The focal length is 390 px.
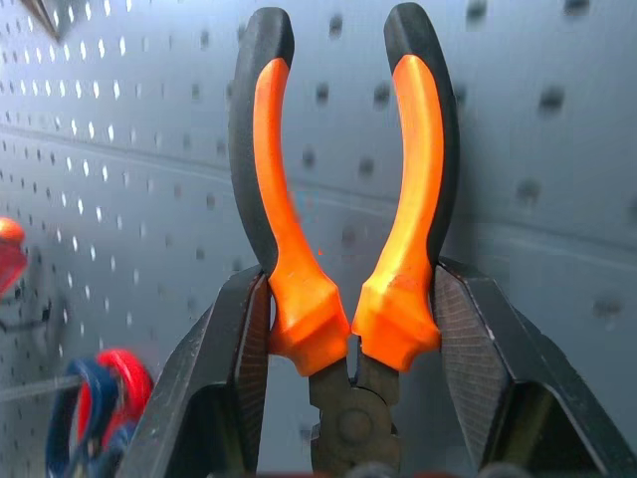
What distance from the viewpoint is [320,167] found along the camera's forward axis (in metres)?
0.139

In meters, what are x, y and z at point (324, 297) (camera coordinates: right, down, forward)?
(0.002, 0.013, 0.084)

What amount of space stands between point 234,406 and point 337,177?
90mm

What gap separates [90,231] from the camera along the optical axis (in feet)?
0.741

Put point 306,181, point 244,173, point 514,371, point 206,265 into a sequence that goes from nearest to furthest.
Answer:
1. point 514,371
2. point 244,173
3. point 306,181
4. point 206,265

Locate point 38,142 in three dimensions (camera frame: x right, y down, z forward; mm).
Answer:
(-189, -65, 267)

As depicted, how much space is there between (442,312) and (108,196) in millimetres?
194

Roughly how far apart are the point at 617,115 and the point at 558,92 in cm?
1.4

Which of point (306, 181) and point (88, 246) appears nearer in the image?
point (306, 181)

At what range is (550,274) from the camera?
10.3 centimetres

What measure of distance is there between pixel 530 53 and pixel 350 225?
7.0cm

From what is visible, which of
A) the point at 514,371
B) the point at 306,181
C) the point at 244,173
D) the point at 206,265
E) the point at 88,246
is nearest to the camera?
the point at 514,371

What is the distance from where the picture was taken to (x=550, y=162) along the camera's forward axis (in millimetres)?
101

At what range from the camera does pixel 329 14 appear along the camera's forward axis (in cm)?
13.4

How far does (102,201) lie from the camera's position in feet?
0.718

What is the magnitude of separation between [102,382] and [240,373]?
0.501 ft

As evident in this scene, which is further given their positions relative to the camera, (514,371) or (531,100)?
(531,100)

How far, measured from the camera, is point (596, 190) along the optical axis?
9.6 cm

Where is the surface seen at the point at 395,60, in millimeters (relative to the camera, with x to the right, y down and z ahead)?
(18, -40, 89)

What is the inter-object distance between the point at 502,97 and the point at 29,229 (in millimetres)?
305

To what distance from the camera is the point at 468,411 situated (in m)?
0.072

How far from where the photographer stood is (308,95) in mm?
140

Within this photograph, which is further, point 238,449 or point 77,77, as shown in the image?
point 77,77
